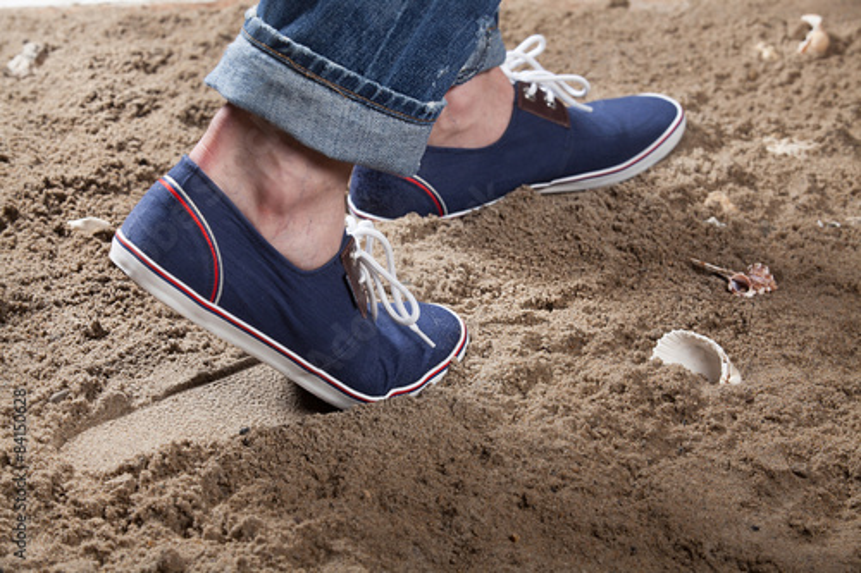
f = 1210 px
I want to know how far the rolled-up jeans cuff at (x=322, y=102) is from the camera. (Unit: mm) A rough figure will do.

It's 815mm away.

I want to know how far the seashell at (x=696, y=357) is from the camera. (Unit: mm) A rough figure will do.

It's 1007mm away.

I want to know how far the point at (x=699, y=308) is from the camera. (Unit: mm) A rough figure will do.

It's 1065mm away.

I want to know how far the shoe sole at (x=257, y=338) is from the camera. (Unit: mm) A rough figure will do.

It's 891mm away.

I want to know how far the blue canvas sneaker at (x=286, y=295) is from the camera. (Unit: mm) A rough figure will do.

It's 893mm away.

